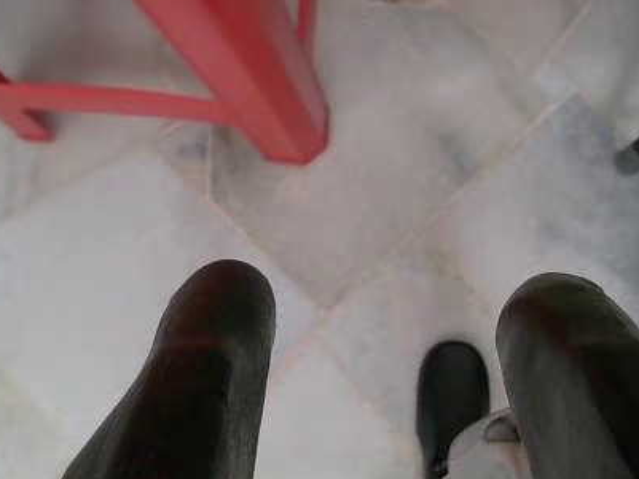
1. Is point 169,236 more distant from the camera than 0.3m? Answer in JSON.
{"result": true}
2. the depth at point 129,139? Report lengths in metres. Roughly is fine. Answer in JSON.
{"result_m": 0.70}
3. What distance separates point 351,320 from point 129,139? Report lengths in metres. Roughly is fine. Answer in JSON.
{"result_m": 0.30}
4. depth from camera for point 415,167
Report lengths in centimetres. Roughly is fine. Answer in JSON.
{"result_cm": 66}
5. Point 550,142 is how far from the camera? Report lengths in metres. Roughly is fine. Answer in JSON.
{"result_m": 0.65}
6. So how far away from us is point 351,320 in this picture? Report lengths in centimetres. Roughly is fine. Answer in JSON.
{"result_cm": 65}
